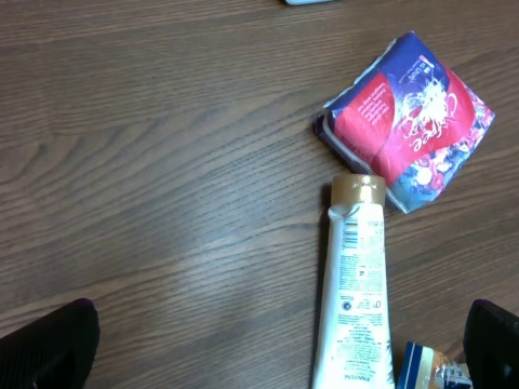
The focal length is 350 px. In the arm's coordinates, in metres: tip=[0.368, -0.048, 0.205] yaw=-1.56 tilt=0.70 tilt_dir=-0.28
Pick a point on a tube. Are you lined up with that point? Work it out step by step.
Tube: pixel (355, 292)
Spot straight below the gripper: (213, 285)
Error right in the image ~ 0.116 m
Error up in the image ~ -0.004 m
Image right, in the arm's axes = (cos(yaw), sin(yaw)) = (cos(-1.56), sin(-1.56)) = (0.011, -1.000)
Image up, in the arm's axes = (-sin(yaw), cos(yaw)) = (1.000, 0.011)
Move = error right * image right + error up * image up = 0.116 * (0.011, -1.000) + (-0.004) * (1.000, 0.011) = (-0.003, -0.116) m
Goal = tip + move = (0.368, -0.048) + (-0.003, -0.116) = (0.365, -0.164) m
Length of the move = sqrt((-0.003)**2 + (-0.116)**2) = 0.116 m
Lined up (within 0.02 m)? 0.116 >= 0.02, so no
